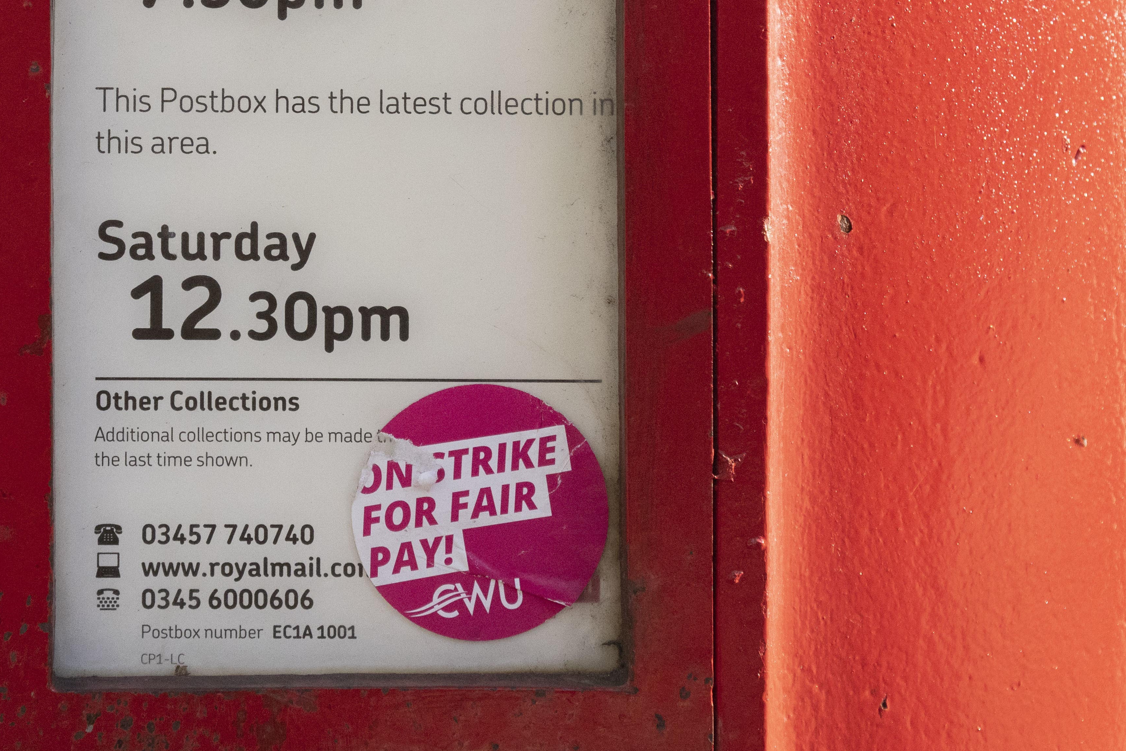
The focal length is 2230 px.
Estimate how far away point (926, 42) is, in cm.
65.2
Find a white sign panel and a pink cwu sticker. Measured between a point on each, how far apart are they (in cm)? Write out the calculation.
White sign panel: pixel (336, 236), depth ≈ 64.2 cm
Pink cwu sticker: pixel (481, 512), depth ≈ 64.1 cm
Difference across the image ≈ 8.9 cm
Depth difference = 64.2 − 64.1 = 0.1 cm
Distance = √(difference across the image² + depth difference²) = √(8.9² + 0.1²) = 8.9 cm
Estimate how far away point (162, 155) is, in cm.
64.3
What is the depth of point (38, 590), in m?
0.632
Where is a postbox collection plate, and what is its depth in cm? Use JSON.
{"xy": [39, 307], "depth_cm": 63.1}
